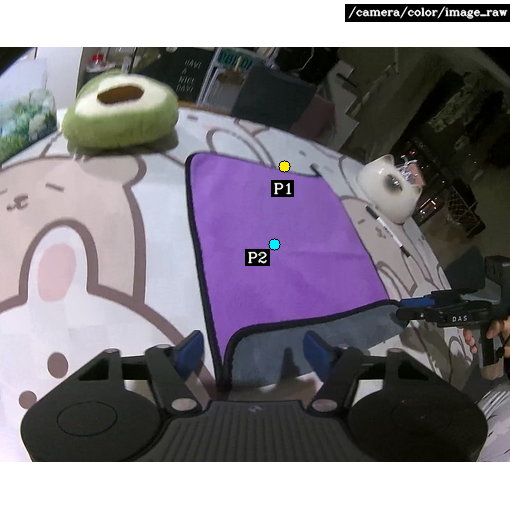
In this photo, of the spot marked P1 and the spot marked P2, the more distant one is the spot marked P1.
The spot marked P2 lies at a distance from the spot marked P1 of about 22.0 cm.
